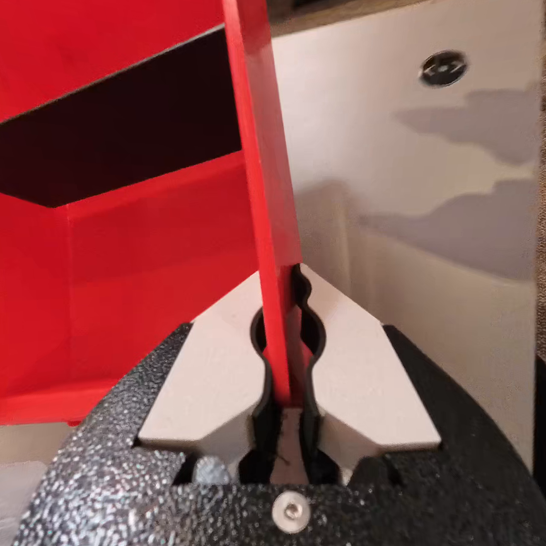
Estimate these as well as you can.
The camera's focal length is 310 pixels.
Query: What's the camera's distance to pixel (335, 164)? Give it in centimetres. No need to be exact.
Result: 26 centimetres
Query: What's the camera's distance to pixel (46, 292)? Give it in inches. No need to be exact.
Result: 9 inches
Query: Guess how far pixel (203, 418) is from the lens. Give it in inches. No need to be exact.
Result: 3 inches
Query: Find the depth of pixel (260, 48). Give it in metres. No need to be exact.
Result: 0.14 metres
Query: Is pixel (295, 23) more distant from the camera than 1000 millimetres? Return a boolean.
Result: true
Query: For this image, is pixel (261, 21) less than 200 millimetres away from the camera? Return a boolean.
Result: true
